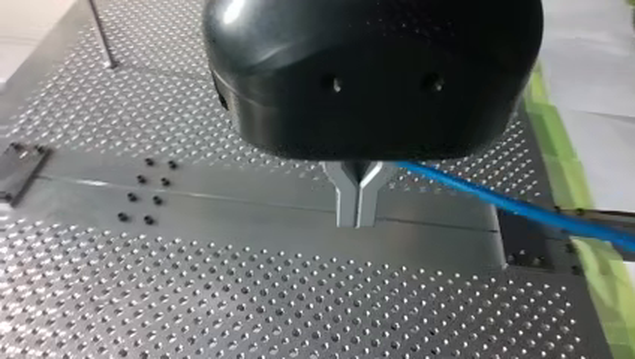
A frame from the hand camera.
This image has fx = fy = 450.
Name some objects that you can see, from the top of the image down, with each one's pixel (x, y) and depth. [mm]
- thin metal rod: [108, 57], 702 mm
- green tape: [610, 284], 516 mm

